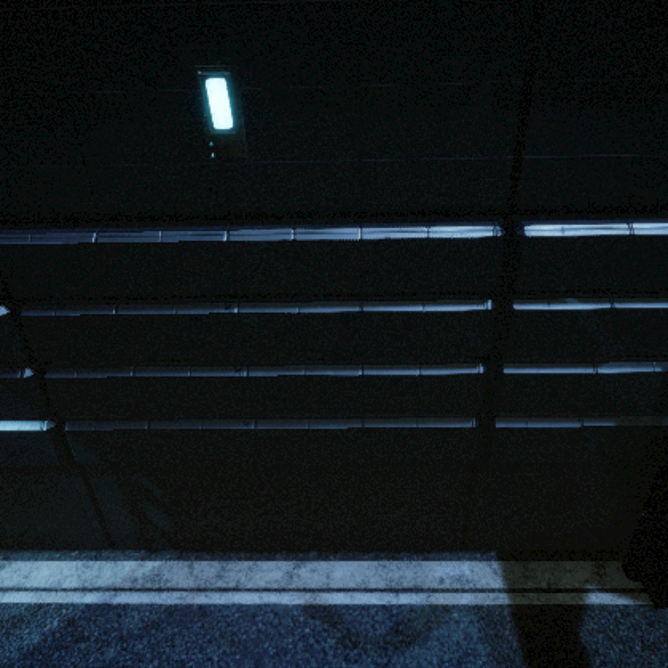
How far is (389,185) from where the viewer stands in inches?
216

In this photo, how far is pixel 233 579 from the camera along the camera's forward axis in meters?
8.73

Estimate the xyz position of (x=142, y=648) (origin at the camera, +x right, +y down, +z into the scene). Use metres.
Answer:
(-2.79, 4.55, 7.93)

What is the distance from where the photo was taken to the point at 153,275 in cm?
598

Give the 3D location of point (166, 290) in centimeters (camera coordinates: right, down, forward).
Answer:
(-198, -53, 610)

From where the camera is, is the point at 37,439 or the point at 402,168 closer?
the point at 402,168

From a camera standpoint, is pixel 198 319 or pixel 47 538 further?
pixel 47 538

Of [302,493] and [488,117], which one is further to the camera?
[302,493]

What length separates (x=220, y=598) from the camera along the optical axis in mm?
8479

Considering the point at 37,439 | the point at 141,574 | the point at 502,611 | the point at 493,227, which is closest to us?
the point at 493,227

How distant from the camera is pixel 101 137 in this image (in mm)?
5341

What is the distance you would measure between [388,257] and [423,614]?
5.70 m

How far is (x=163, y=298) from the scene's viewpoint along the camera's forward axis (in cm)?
640

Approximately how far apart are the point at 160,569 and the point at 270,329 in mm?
5187

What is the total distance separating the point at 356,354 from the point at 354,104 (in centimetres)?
298

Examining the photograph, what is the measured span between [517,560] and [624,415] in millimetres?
3287

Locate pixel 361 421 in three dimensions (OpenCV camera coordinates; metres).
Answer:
(0.38, 1.19, 7.19)

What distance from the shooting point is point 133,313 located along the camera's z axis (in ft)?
20.6

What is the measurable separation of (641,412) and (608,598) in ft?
10.9

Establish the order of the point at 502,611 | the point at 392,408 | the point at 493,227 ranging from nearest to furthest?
the point at 493,227 < the point at 392,408 < the point at 502,611

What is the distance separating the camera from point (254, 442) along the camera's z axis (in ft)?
24.3

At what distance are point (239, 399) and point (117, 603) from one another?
4.26 m

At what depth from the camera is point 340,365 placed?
6.71 meters
